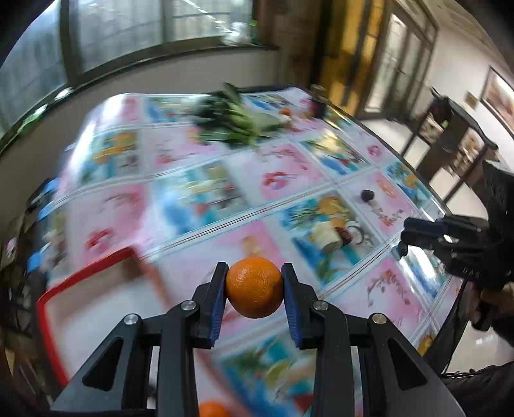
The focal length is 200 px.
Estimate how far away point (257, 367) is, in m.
0.167
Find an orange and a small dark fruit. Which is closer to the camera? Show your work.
Orange: pixel (254, 289), depth: about 9.7 cm
Small dark fruit: pixel (367, 195), depth: about 30.6 cm
Depths: 9.7 < 30.6
Closer: orange
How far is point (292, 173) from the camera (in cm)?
33.9
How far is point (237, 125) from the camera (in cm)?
39.6
